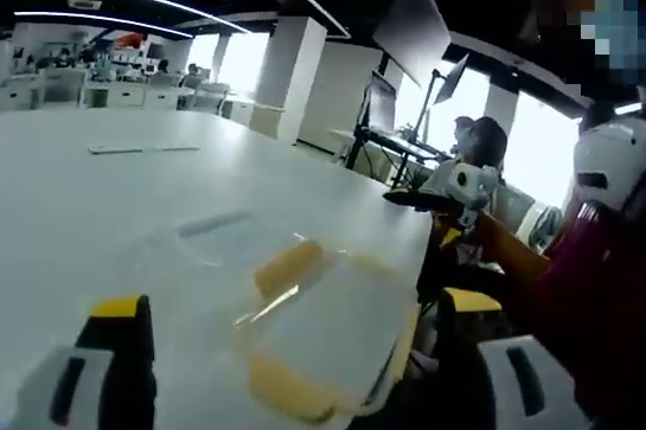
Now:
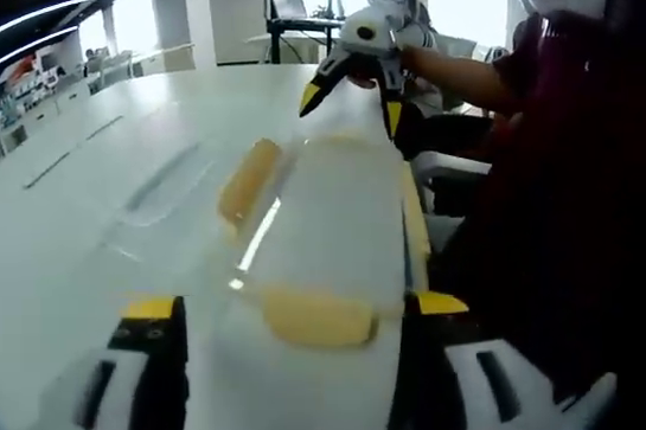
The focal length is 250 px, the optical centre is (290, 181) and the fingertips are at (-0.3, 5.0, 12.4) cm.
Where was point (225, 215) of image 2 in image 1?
[258, 285]
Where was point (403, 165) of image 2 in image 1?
[414, 306]
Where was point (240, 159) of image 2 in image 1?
[283, 245]
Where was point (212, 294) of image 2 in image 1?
[219, 339]
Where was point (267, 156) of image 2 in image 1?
[307, 253]
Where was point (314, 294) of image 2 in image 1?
[295, 372]
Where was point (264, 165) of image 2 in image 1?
[302, 259]
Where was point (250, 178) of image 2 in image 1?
[286, 264]
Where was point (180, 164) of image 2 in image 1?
[232, 223]
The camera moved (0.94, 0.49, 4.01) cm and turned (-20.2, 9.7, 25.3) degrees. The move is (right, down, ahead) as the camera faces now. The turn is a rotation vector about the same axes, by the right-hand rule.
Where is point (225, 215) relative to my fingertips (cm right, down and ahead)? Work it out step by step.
Match in image 1: (258, 285)
Lens distortion: too large to triangulate
Depth by eye ≈ 17.8 cm
Right of the camera ≈ -4.8 cm
Down from the camera ≈ 2.5 cm
Offset = (right, down, depth) - fingertips = (-4.8, 2.5, 17.8) - (-0.3, 5.0, 12.4) = (-4.5, -2.5, 5.4) cm
Between the fingers? no
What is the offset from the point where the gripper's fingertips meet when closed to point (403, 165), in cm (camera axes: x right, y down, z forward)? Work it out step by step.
Match in image 1: (414, 306)
Lens distortion: too large to triangulate
Depth by eye ≈ 24.4 cm
Right of the camera ≈ 11.9 cm
Down from the camera ≈ -1.7 cm
Offset = (right, down, depth) - fingertips = (11.9, -1.7, 24.4) - (-0.3, 5.0, 12.4) = (12.2, -6.7, 12.0) cm
Between the fingers? no
